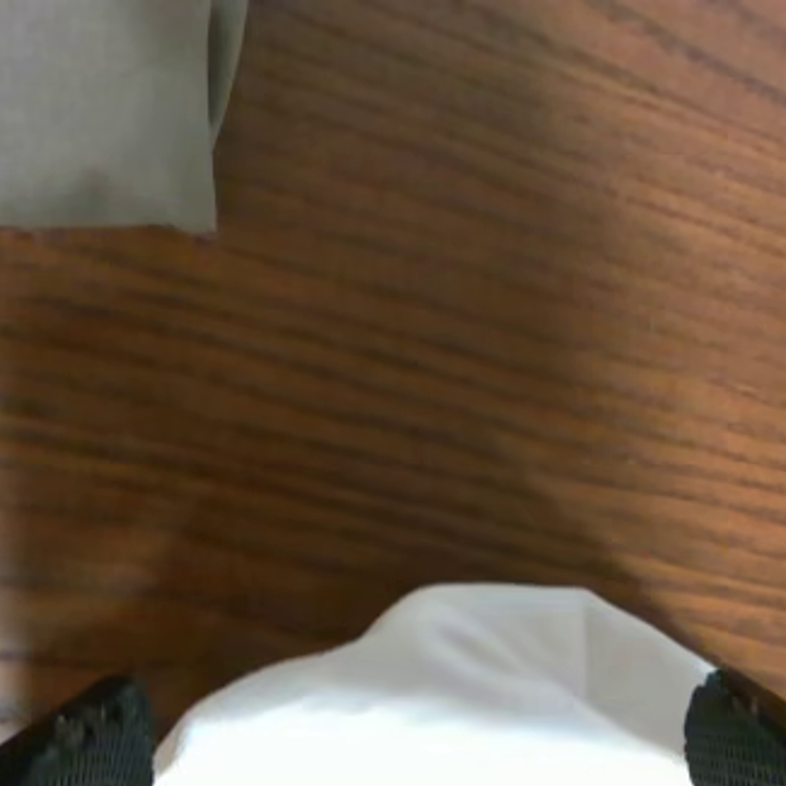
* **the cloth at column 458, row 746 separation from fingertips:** 0.05 meters
